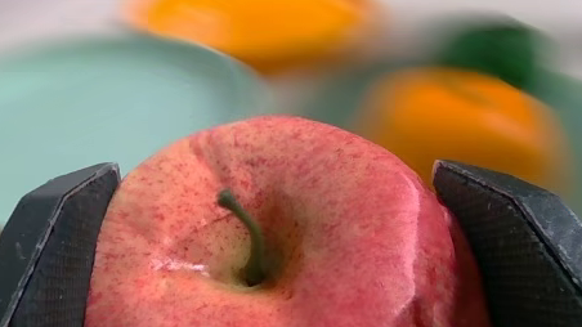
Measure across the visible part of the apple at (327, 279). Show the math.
Physical span ≈ 6.0 cm
Edge pixels: (92, 279), (479, 279)
Apparent span = 479 − 92 = 387 px
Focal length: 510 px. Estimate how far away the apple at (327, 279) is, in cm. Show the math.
Depth = focal length × physical span / apparent span = 510 × 6.0 / 387 = 7.9 cm
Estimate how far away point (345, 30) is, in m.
0.386
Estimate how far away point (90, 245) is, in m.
0.083
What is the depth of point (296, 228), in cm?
8.5
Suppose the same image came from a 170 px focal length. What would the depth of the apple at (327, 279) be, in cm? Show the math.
Depth = focal length × physical span / apparent span = 170 × 6.0 / 387 = 2.6 cm
